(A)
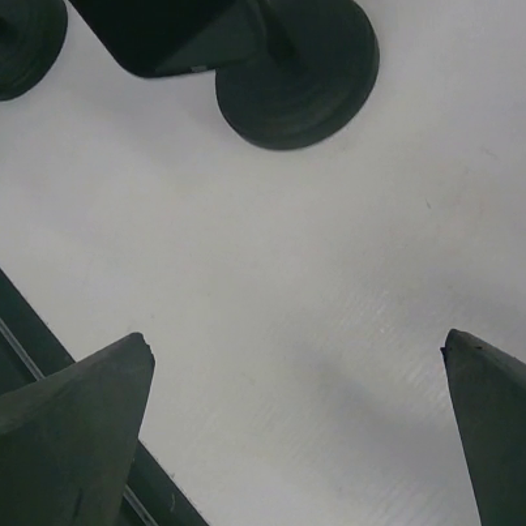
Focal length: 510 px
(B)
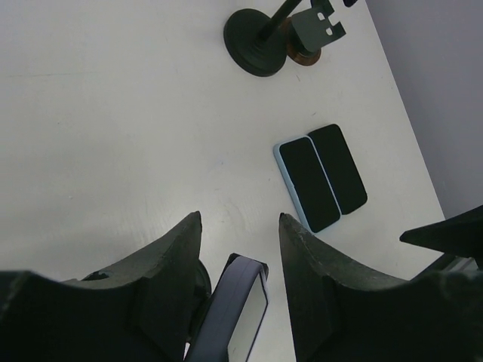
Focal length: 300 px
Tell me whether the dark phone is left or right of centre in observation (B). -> right
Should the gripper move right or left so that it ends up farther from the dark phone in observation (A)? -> right
